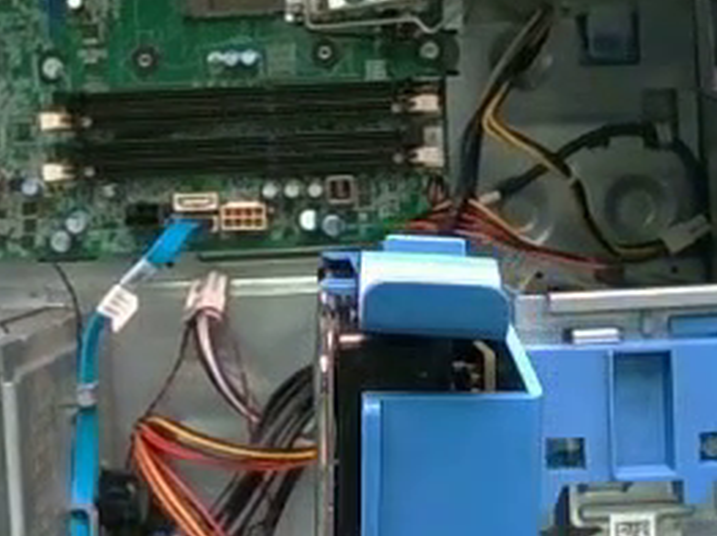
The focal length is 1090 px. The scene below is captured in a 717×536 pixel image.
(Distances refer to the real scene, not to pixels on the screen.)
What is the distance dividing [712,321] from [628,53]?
18.5 centimetres

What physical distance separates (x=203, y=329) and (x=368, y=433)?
0.331 m

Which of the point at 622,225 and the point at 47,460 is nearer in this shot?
the point at 47,460

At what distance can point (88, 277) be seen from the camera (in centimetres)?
45.3

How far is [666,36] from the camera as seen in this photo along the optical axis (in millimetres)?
456

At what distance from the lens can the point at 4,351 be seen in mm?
325

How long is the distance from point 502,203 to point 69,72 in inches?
7.40

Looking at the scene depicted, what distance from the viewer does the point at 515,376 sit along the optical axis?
0.125 m

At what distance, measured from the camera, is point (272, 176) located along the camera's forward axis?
0.443 meters

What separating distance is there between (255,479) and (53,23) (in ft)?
0.669

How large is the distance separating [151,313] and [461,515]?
0.355m

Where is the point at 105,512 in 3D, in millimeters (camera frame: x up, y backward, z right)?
(-96, -428, -100)

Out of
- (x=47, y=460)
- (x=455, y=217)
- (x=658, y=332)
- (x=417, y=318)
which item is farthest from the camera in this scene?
(x=455, y=217)

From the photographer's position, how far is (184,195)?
441mm

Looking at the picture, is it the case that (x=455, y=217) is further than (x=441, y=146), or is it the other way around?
(x=441, y=146)

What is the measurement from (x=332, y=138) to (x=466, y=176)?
0.057m

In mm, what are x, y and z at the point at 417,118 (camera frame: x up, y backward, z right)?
(61, -444, 24)

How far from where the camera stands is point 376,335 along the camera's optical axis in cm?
12.6

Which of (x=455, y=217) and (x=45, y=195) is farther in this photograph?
(x=45, y=195)

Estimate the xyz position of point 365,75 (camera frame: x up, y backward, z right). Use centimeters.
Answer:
(8.0, -44.6, 0.3)

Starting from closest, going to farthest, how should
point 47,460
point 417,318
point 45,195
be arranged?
point 417,318
point 47,460
point 45,195

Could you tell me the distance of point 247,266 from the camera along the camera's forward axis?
1.501ft

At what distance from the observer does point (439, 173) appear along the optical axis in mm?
446
